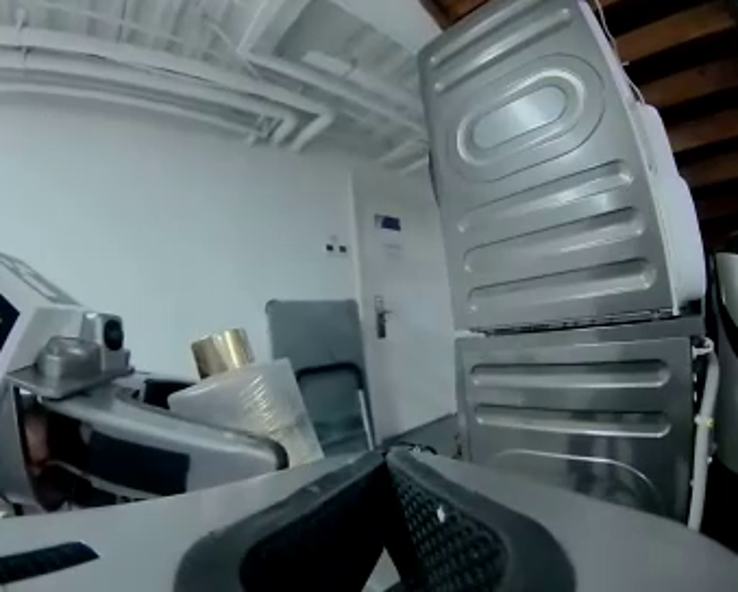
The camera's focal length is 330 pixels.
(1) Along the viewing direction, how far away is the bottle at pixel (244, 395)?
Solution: 142 millimetres from the camera.
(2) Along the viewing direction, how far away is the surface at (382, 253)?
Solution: 2617 millimetres from the camera.
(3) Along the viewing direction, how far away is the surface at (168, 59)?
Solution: 1274 millimetres from the camera.
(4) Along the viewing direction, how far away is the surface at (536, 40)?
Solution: 564 millimetres from the camera.
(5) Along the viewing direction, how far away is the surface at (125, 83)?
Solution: 1412 millimetres from the camera.
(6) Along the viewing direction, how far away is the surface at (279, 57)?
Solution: 1459 millimetres from the camera.
